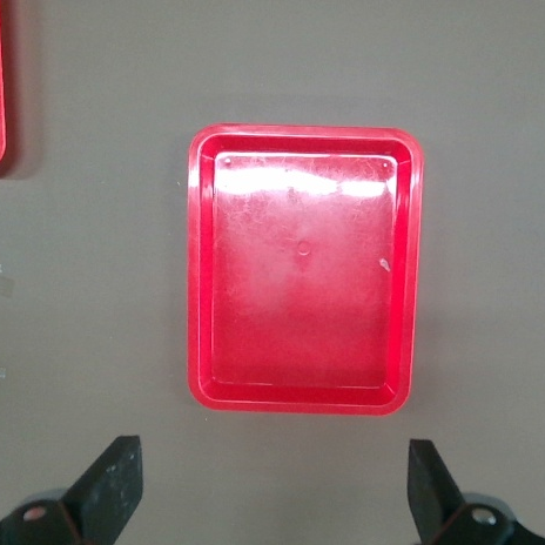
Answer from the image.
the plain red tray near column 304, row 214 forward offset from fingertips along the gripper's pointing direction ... 40 centimetres
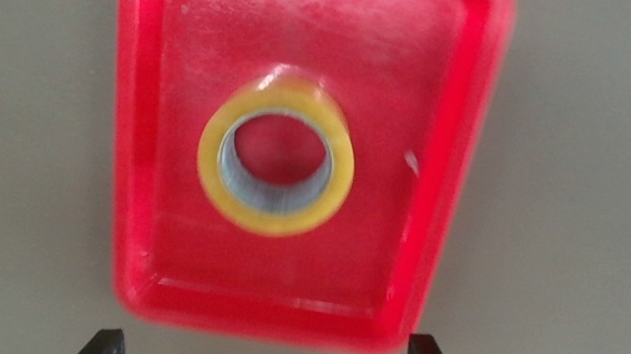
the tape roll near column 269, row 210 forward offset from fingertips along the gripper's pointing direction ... 21 centimetres
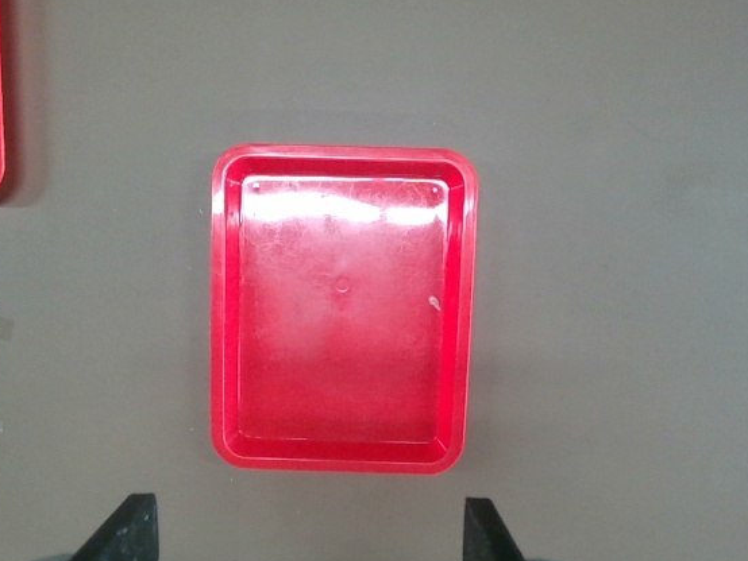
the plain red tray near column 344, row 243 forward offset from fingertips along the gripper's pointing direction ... 40 centimetres
